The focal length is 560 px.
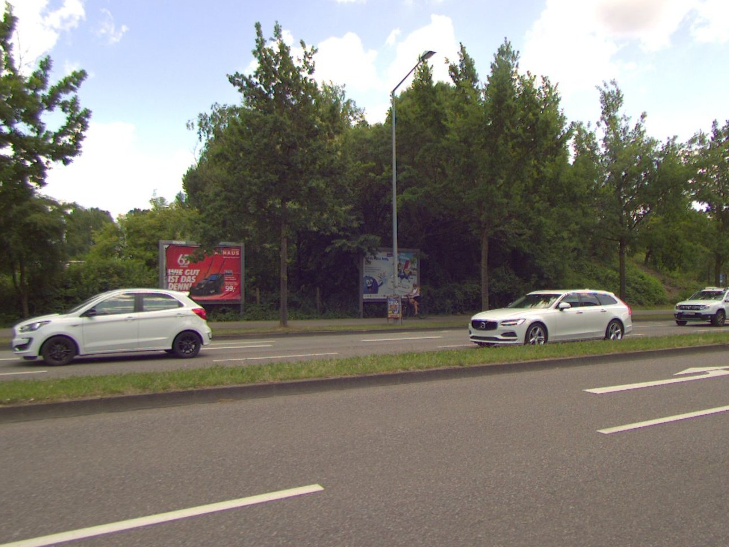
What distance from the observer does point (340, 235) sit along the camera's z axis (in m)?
26.4

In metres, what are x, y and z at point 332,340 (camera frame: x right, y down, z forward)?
(-0.87, 1.74, 15.12)

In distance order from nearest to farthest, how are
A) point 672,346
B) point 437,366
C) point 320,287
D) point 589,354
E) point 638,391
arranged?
point 638,391 → point 437,366 → point 589,354 → point 672,346 → point 320,287

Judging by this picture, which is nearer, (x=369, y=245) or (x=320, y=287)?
(x=369, y=245)

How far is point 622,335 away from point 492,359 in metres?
4.93

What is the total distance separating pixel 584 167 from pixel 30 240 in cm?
2647

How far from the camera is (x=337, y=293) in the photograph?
30543mm

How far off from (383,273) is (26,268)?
17.0 m

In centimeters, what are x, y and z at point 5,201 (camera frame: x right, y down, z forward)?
(-1087, -210, 1690)

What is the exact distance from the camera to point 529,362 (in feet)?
31.2

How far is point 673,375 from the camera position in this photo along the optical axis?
28.2 feet

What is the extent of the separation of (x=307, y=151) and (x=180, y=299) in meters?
8.70

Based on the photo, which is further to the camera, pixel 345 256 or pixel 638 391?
pixel 345 256

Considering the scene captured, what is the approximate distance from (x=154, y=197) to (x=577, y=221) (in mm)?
24523

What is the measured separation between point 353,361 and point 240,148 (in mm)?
15311

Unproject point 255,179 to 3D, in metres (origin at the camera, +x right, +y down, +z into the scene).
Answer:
(-3.69, -3.05, 18.91)

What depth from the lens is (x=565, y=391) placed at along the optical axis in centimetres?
729

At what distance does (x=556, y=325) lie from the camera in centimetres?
1376

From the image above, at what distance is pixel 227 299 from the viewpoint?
12882 millimetres

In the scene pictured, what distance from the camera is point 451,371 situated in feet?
28.2

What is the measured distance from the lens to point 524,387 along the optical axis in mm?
7558

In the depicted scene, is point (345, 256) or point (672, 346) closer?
point (672, 346)

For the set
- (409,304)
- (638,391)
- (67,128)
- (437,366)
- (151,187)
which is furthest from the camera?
(151,187)
